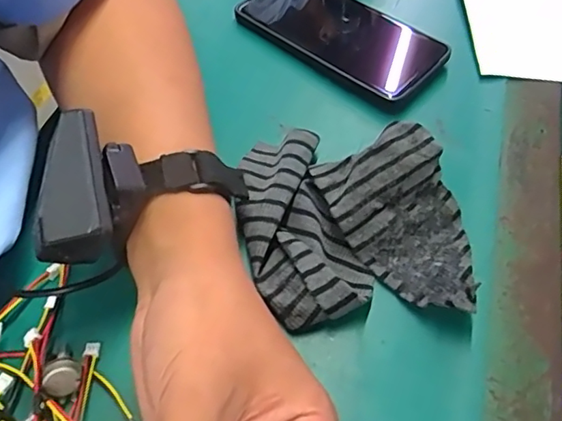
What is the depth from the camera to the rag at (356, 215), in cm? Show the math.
Opposite edges: (239, 230), (466, 231)
Actual span parallel to the image plane: about 13.1 cm
Span in the image = sqrt((466 - 239)^2 + (231 - 230)^2) = 227 px
Focal length: about 530 px
Depth = focal length * actual span / span in the image = 530 * 13.1 / 227 = 30.6 cm
